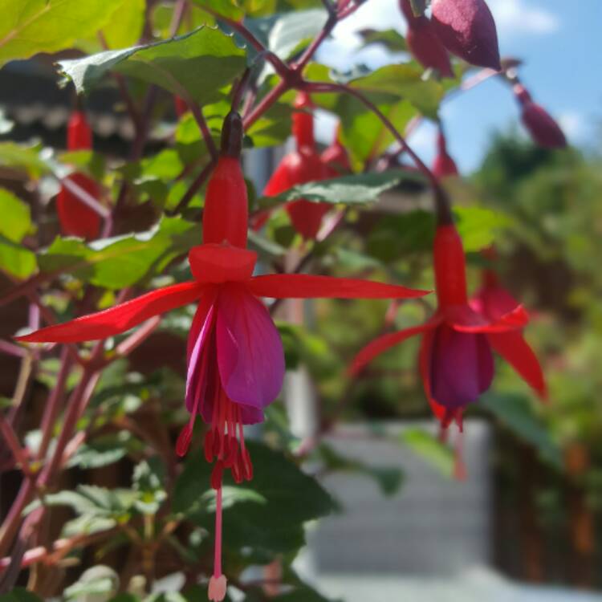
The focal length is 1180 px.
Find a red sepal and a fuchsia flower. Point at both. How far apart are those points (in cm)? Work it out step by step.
Red sepal: pixel (118, 315), depth ≈ 21.3 cm
Fuchsia flower: pixel (460, 338), depth ≈ 25.7 cm
Offset across the image ≈ 6.8 cm
Depth offset = 25.7 − 21.3 = 4.4 cm
Straight-line distance = √(offset across the image² + depth offset²) = √(6.8² + 4.4²) = 8.1 cm
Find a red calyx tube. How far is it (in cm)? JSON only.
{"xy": [227, 191], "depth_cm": 22.8}
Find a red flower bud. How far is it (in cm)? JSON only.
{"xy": [66, 197], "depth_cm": 31.5}
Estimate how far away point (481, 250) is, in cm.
35.1
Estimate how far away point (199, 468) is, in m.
0.29
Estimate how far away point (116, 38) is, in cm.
31.9
